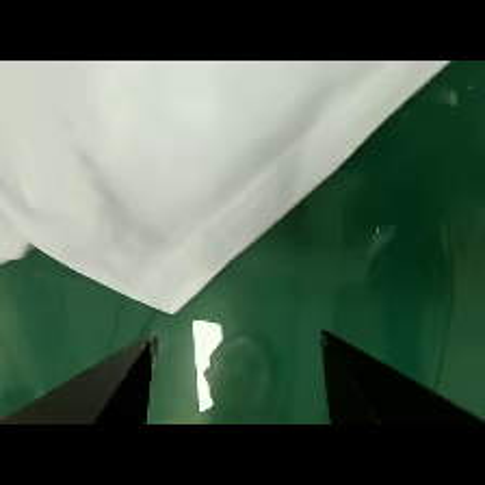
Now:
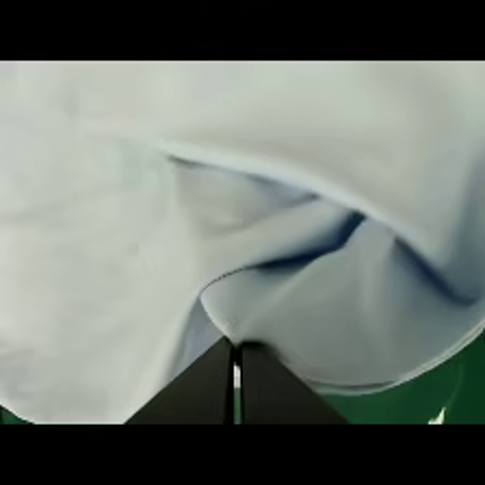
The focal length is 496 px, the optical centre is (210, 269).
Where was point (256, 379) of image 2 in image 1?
on the gripper
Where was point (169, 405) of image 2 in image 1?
on the gripper
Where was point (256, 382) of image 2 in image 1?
on the gripper
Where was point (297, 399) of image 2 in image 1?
on the gripper
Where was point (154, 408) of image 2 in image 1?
on the gripper
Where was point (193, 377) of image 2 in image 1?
on the gripper
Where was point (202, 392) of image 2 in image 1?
on the gripper
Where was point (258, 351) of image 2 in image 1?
on the gripper
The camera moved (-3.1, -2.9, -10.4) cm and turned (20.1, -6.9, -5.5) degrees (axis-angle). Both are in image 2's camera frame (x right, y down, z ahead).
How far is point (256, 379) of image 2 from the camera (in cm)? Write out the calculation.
In image 1: it moves with the camera, so can't triangulate
Depth ≈ 12.9 cm
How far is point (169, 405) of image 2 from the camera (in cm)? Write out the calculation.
In image 1: it moves with the camera, so can't triangulate
Depth ≈ 11.4 cm
